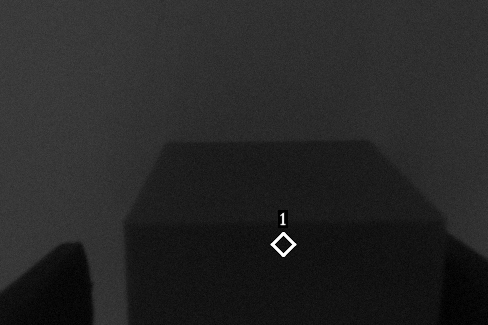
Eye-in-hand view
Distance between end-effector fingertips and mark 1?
2.5 centimeters

